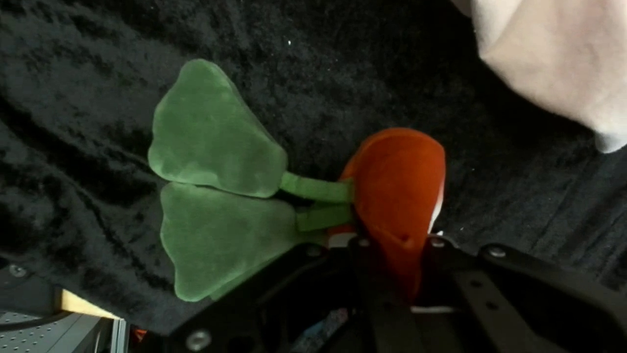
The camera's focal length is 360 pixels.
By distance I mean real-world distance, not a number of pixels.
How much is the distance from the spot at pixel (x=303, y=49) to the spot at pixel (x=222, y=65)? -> roughly 4.5 centimeters
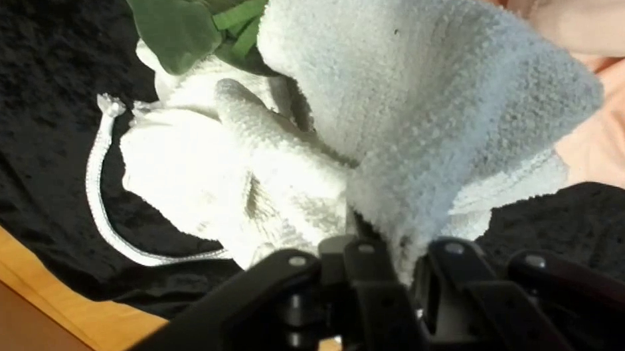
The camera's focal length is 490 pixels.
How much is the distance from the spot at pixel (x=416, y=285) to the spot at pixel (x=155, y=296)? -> roughly 49.1 centimeters
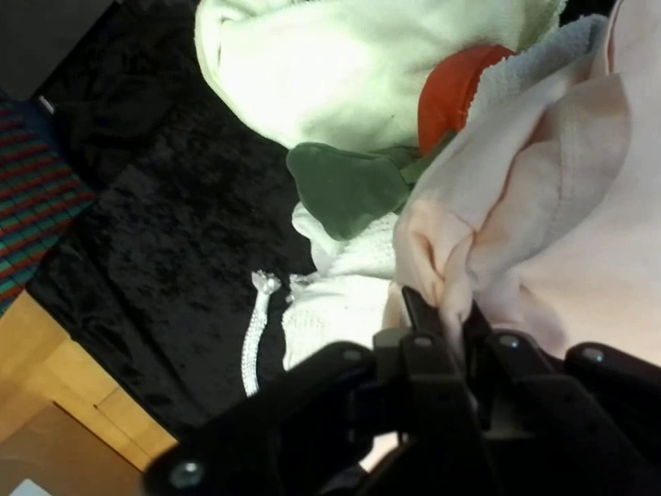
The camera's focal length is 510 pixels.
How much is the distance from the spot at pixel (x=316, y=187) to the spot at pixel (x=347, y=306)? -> roughly 9.1 centimeters
